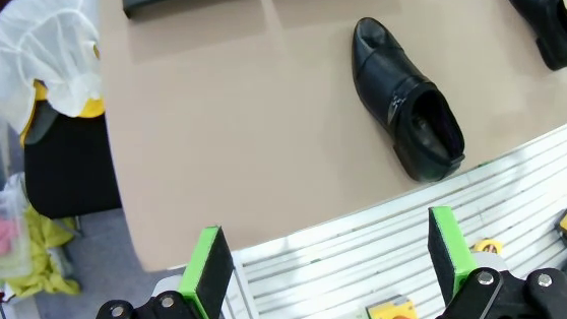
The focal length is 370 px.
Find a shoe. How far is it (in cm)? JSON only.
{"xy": [403, 100], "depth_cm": 49.0}
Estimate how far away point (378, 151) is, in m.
0.549
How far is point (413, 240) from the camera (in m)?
0.662
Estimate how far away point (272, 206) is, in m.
0.502
